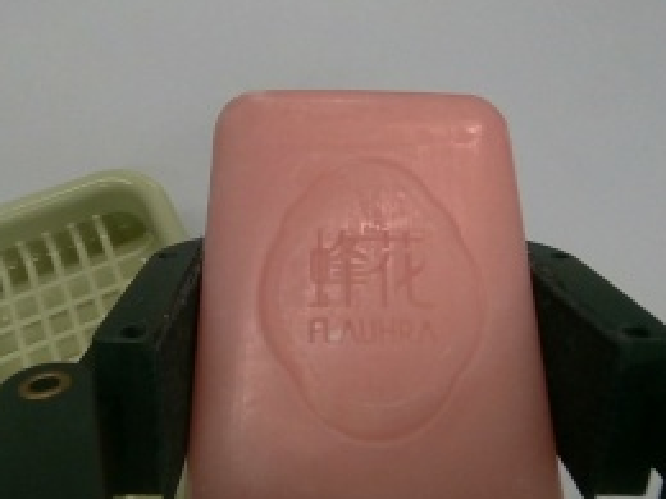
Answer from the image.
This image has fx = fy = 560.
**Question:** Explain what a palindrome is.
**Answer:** A palindrome is a word or phrase that reads the same forwards and backwards, such as "level".

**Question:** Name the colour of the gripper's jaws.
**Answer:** Black, or very dark.

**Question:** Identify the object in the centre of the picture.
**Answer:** It is a bar of soap with a brand name pressed into it.

**Question:** Identify the one closer to the camera: the point at <49, 211> or the point at <429, 65>. Answer in a sentence.
**Answer:** Between the point at <49, 211> and the point at <429, 65>, the one closer to the camera is the point at <49, 211>.

**Question:** which is deeper the pale green soap dish at <29, 280> or the point at <300, 420>
Answer in a sentence.
**Answer:** Of the pale green soap dish at <29, 280> and the point at <300, 420>, the camera is farther from the pale green soap dish at <29, 280>.

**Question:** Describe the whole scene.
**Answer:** A pink bar of soap stamped with Chinese characters and Latin lettering is held between two dark gripper jaws. Behind it on the left is part of a pale green plastic dish with a grid pattern, and the background is a plain greyish white surface.

**Question:** Of the point at <598, 249> and the point at <142, 479>, which lies nearer to the camera? Answer in a sentence.
**Answer:** Comparing how far the point at <598, 249> and the point at <142, 479> are from the camera, the nearer is the point at <142, 479>.

**Question:** What distance is the point at <559, 90> from the camera at? Give it in cm. Answer in a sentence.
**Answer:** The point at <559, 90> has a depth from the camera of 27.3 centimetres.

